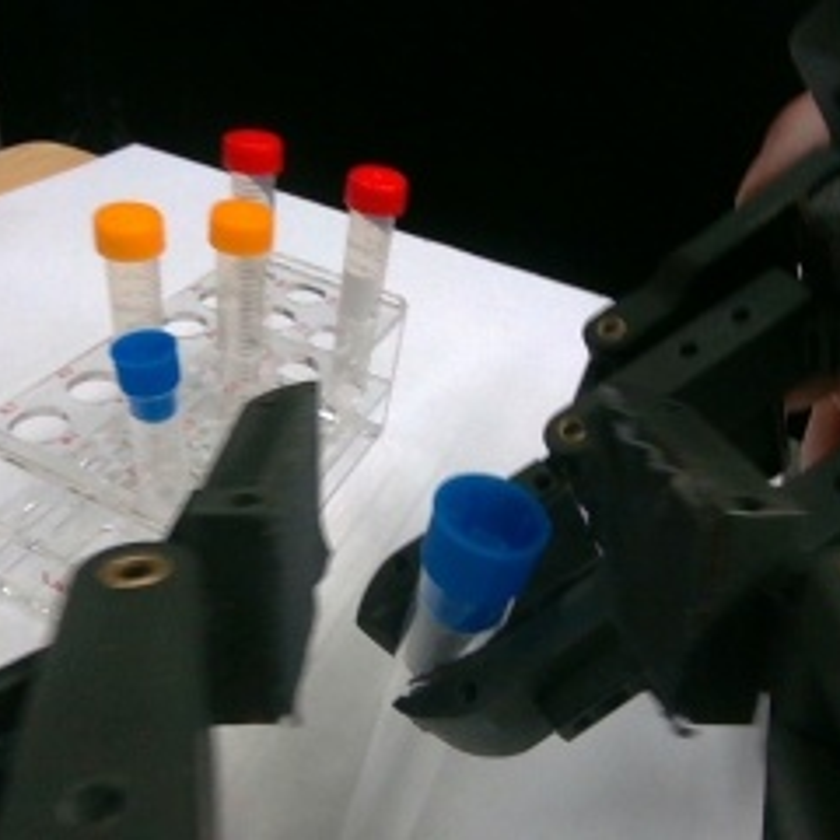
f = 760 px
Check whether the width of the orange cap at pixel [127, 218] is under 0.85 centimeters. no
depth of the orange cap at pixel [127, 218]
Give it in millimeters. 232 millimeters
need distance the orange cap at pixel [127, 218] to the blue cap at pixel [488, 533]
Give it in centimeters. 17.4 centimeters
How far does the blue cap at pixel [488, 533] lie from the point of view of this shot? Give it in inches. 4.2 inches
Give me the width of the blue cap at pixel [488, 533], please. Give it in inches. 0.6 inches
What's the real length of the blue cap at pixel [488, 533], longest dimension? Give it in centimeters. 2.2 centimeters
